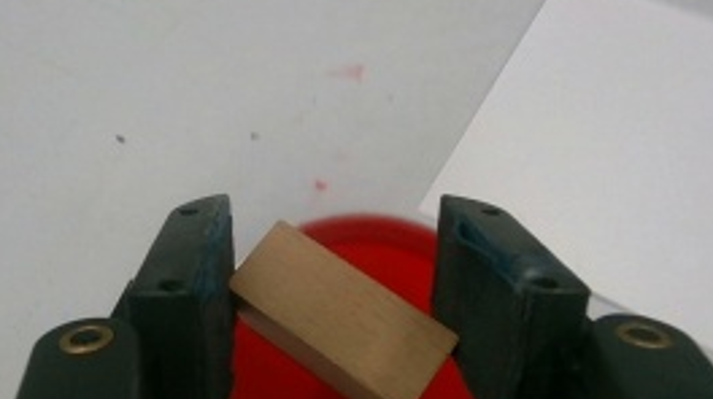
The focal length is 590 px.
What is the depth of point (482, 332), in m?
0.08
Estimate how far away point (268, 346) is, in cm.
14.0
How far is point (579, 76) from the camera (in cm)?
17.8
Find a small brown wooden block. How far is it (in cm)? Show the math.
Pixel: (347, 324)
Opposite edges: (244, 262), (428, 384)
Apparent size = sqrt((428 - 244)^2 + (384 - 262)^2) = 221 px
Physical size ≈ 3.3 cm
Distance = focal length * physical size / apparent size = 590 * 3.3 / 221 = 8.8 cm
